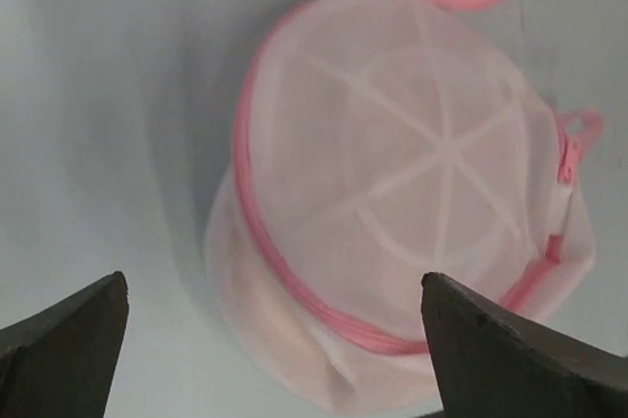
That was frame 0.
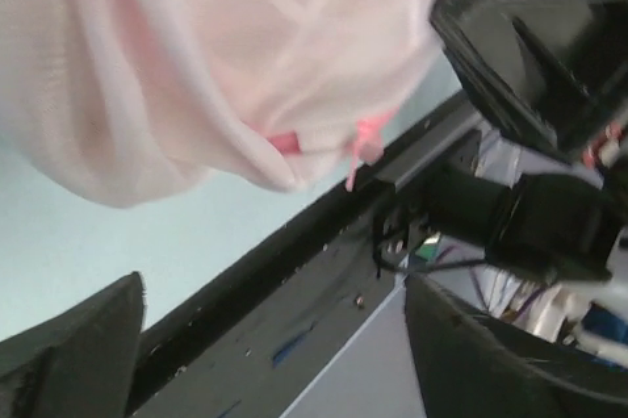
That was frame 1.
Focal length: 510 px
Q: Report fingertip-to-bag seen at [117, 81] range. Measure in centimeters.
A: ~7.0 cm.
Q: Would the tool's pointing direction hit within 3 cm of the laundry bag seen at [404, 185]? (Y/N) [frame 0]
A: N.
